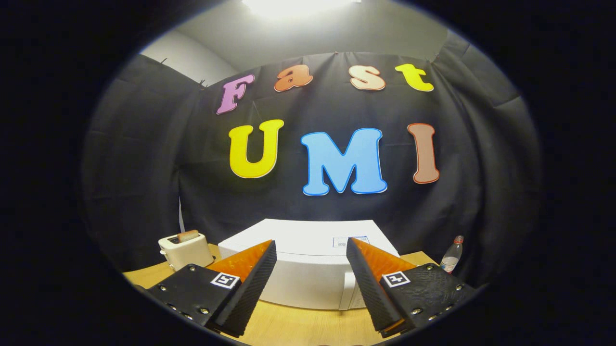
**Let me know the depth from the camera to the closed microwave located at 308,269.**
Somewhere near 25.4 cm.

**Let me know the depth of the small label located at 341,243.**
Somewhere near 33.3 cm.

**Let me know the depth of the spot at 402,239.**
Somewhere near 55.0 cm.

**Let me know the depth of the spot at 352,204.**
Somewhere near 58.6 cm.

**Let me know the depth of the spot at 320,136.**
Somewhere near 62.0 cm.

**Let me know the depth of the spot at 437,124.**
Somewhere near 51.6 cm.

